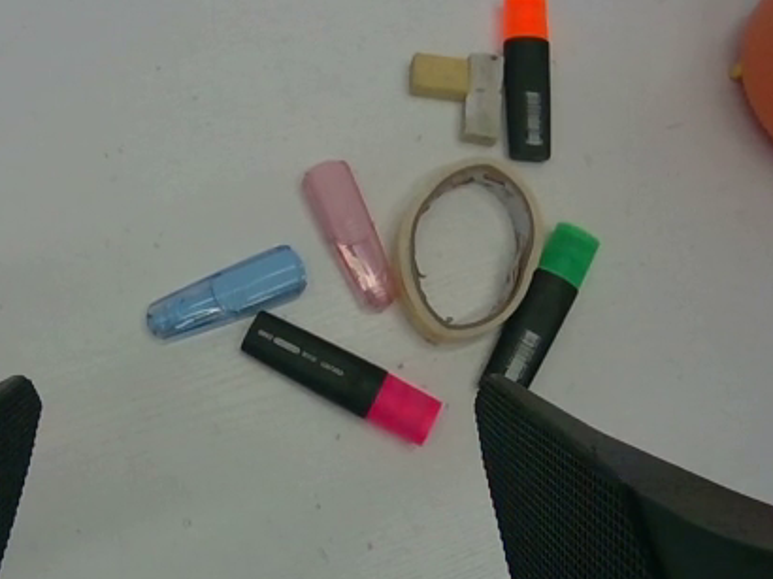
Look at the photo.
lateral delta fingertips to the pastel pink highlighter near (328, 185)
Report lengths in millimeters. 31 millimeters to the right, more or less.
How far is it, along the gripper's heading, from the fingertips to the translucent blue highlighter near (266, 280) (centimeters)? 18.2 centimeters along the approach axis.
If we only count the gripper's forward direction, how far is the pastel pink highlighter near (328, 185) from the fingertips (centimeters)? 23.2 centimeters.
